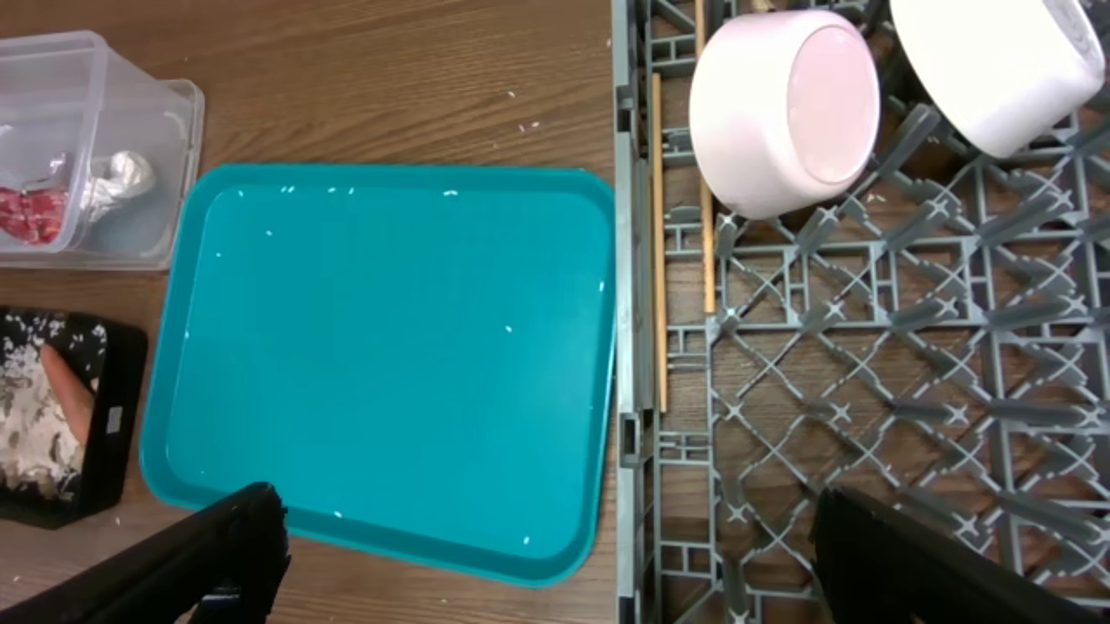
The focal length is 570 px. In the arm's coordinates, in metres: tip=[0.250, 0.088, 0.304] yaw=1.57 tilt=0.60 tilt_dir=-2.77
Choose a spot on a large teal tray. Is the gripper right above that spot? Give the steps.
Large teal tray: pixel (384, 361)
Spot straight below the gripper: (656, 415)
Gap right in the picture: about -0.218 m
Gap up in the picture: about 0.037 m
Picture right, in the arm's axes = (cos(yaw), sin(yaw)) = (cos(1.57), sin(1.57)) = (0.001, 1.000)
Picture up, in the arm's axes = (-sin(yaw), cos(yaw)) = (-1.000, 0.001)
Move = gap right * picture right + gap up * picture up = -0.218 * (0.001, 1.000) + 0.037 * (-1.000, 0.001) = (-0.037, -0.218) m
Target = tip + move = (0.250, 0.088) + (-0.037, -0.218) = (0.213, -0.130) m
Length of the move = sqrt((-0.037)^2 + (-0.218)^2) = 0.221 m
Lined up (within 0.02 m)? 0.221 >= 0.02, so no
